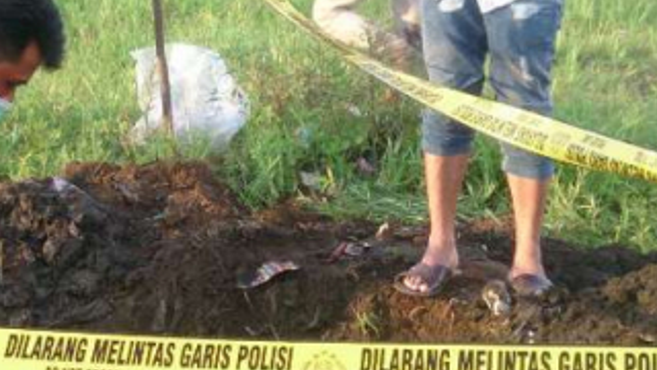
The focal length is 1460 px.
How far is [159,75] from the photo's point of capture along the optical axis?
6.29 meters

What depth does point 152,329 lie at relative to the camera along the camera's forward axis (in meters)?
4.57

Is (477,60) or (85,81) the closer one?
(477,60)

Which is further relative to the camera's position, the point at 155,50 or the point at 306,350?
the point at 155,50

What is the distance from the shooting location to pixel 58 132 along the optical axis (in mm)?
6248

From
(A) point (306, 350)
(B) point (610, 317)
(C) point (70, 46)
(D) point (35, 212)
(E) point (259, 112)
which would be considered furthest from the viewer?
(C) point (70, 46)

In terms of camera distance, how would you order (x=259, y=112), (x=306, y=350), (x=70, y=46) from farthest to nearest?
(x=70, y=46) → (x=259, y=112) → (x=306, y=350)

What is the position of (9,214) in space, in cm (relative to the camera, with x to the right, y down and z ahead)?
(-108, 10, 489)

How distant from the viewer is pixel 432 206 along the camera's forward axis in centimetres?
447

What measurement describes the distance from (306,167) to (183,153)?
512mm

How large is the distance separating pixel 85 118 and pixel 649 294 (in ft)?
9.99

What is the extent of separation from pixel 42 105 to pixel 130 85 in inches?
19.8

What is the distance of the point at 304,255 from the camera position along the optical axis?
4824 mm

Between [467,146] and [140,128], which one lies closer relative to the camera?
[467,146]

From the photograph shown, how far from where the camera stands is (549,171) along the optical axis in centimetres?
428

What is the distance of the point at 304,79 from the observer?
625 cm

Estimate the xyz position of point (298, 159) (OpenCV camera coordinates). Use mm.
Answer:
(-121, -104, 5904)

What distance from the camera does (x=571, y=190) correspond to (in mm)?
5423

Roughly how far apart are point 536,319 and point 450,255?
40 cm

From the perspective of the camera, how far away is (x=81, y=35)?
838 cm

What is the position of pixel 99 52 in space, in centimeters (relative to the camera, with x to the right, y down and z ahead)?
(-124, -72, 786)

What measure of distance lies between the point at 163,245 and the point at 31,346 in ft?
6.55

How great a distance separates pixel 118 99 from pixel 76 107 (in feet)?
0.66
